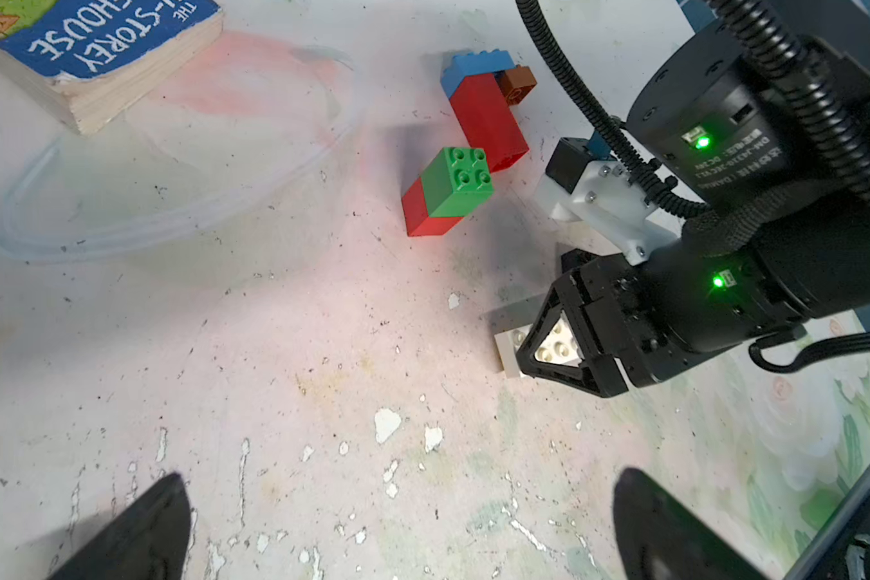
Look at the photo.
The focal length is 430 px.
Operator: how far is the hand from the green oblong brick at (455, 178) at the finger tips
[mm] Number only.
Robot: 209
